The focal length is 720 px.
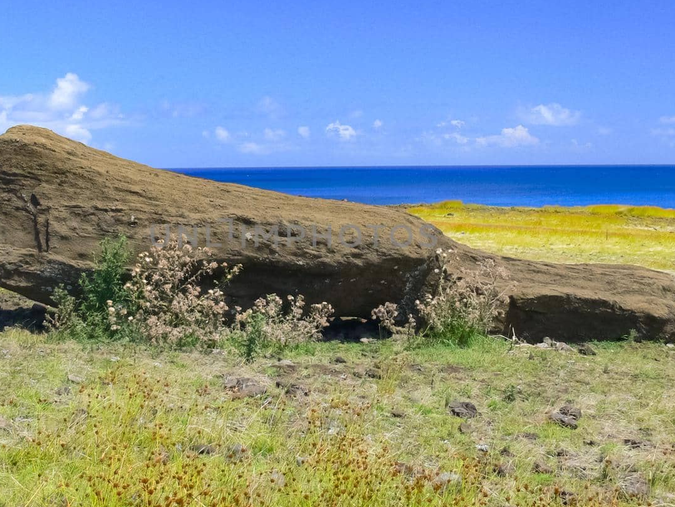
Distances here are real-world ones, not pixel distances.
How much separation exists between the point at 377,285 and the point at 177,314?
3153 mm

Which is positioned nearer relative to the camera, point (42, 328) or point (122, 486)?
point (122, 486)

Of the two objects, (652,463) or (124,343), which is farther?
(124,343)

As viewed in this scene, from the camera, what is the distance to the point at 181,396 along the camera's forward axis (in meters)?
6.52

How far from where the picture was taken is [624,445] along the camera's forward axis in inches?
249

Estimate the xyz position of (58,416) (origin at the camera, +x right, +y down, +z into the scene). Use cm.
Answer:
(-215, 126, 545)

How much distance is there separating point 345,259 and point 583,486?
583cm

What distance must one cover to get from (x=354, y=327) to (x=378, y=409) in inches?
200

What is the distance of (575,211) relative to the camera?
205 ft

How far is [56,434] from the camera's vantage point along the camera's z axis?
4.90 m

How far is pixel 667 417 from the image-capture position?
24.2 feet

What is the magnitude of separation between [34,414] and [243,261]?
16.5ft

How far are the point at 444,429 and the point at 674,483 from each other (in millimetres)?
1797

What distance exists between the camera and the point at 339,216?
36.2ft

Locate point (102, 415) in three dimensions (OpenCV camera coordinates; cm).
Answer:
(-181, 124, 544)

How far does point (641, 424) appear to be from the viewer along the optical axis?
708 cm

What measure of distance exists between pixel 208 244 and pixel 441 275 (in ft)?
11.8

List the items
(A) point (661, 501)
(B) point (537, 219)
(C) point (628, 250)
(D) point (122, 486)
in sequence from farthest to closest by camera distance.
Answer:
(B) point (537, 219) > (C) point (628, 250) > (A) point (661, 501) > (D) point (122, 486)

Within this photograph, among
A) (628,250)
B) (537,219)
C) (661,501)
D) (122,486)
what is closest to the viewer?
(122,486)

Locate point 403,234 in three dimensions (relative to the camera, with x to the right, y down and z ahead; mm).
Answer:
(983, -285, 10935)

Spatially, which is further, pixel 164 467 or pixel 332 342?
pixel 332 342

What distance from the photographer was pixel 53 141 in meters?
10.6

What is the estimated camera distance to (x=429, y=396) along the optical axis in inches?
295
